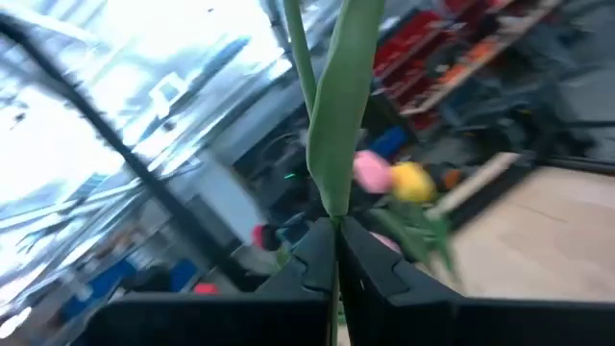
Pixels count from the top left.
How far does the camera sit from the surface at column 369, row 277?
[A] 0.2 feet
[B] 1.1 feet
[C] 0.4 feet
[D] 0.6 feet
[A]
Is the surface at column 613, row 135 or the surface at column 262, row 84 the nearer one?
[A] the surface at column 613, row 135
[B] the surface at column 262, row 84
[A]
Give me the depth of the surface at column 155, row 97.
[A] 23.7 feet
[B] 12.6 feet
[B]
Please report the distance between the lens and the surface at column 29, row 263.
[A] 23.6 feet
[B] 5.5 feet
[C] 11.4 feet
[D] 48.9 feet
[C]
